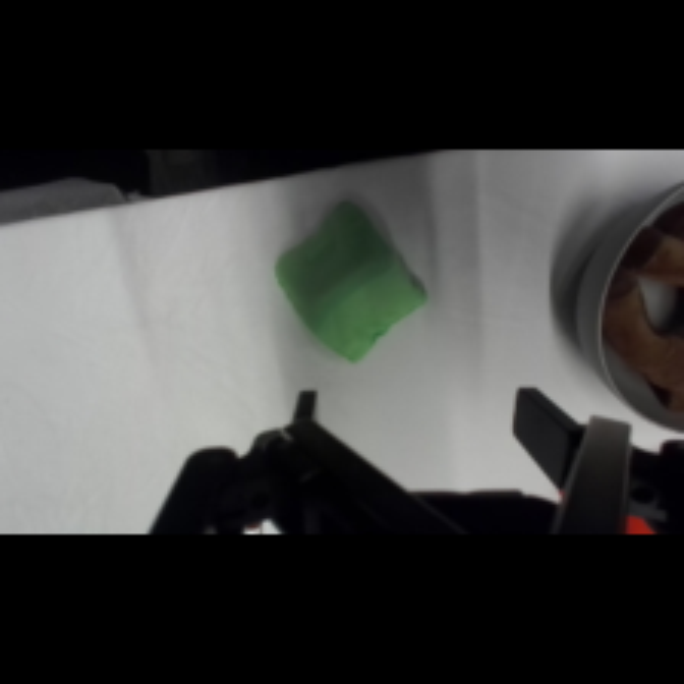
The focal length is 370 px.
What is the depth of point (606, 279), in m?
0.224
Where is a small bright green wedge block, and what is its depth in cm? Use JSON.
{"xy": [349, 282], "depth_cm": 25.6}
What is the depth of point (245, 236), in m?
0.277
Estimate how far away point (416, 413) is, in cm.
31.1
